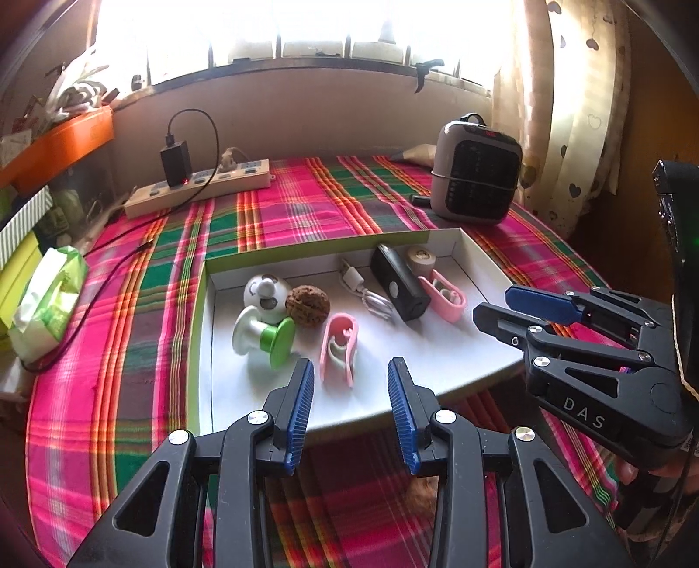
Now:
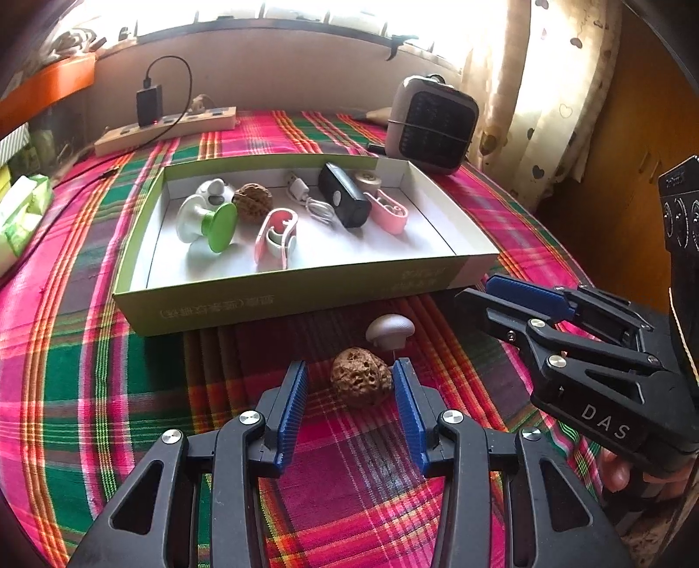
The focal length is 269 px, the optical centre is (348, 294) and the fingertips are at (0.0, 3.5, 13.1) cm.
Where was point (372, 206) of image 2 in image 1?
[431, 297]
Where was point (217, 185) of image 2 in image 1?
[268, 287]
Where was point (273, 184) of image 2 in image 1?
[324, 269]
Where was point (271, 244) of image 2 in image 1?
[335, 361]
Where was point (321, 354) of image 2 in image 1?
[390, 468]
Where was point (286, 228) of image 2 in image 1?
[349, 341]
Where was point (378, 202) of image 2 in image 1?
[435, 288]
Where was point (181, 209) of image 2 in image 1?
[236, 322]
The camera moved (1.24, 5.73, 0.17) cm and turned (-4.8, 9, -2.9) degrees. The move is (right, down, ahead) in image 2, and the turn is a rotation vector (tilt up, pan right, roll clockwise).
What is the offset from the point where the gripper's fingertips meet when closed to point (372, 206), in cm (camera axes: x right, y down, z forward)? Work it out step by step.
In image 1: (431, 297)
Lens distortion: small
Corrected for the turn = (431, 297) rotated by (4.8, -9, 2.9) degrees = (387, 278)
Parallax in y = 278 - 206 = 72 px
Pixels from centre = 278 - 294 = -16 px
Depth = (focal length · move down - pixels from centre · move ahead) / parallax = (269 · 5.73 - (-16) · 0.17) / 72 = (1541.37 - (-2.72)) / 72 = 1544.09 / 72 = 21.4 cm
Right of the camera ≈ 2.0 cm
Down from the camera ≈ -7.3 cm
From the fingertips = (right, down, depth) - fingertips = (2.0, -7.3, 21.4) - (0.0, 3.5, 13.1) = (2.0, -10.8, 8.3) cm
Between the fingers? no
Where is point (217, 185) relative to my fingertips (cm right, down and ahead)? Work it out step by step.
In image 1: (268, 287)
Lens distortion: too large to triangulate
Depth ≈ 17.3 cm
Right of the camera ≈ -9.8 cm
Down from the camera ≈ -8.2 cm
From the fingertips = (right, down, depth) - fingertips = (-9.8, -8.2, 17.3) - (0.0, 3.5, 13.1) = (-9.8, -11.7, 4.2) cm
Between the fingers? no
